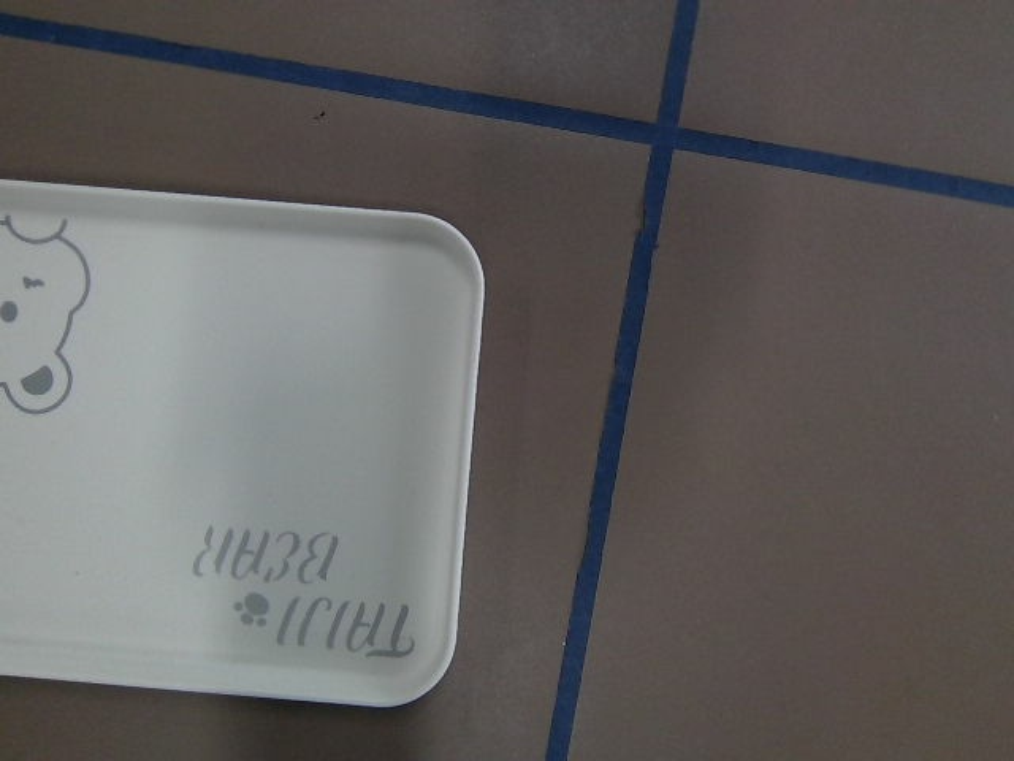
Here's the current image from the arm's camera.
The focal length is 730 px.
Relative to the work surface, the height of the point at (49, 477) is 0.0 centimeters.
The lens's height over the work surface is 34.0 centimeters.
